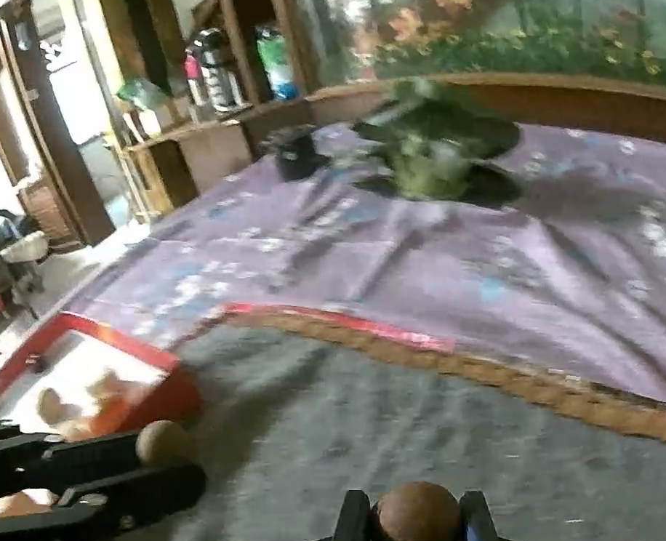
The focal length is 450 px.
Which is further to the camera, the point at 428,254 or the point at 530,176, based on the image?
the point at 530,176

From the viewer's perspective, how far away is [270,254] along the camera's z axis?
0.41 meters

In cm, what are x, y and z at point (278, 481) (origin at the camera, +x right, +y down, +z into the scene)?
(-2.8, 9.7, 19.3)

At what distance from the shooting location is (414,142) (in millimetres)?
389

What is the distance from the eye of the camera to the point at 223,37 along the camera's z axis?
5.699 feet

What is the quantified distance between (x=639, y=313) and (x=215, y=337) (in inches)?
10.79

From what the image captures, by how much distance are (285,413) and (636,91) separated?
3.818ft

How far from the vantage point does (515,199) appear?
1.246 feet

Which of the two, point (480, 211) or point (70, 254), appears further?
point (70, 254)

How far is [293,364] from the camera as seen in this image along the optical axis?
0.25 m

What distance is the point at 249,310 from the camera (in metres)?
0.32

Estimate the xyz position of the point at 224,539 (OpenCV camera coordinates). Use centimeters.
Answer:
(-5.4, 11.6, 17.2)

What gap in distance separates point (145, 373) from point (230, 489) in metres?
0.14

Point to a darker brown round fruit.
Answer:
[414, 522]

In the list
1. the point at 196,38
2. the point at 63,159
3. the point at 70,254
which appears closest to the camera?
the point at 196,38

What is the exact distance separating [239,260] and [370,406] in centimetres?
24.6

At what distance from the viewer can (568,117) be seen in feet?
3.46

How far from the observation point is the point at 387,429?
19.9 centimetres

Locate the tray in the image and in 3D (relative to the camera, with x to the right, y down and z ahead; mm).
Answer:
(180, 380), at (-90, 59, 246)

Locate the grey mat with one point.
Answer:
(511, 443)
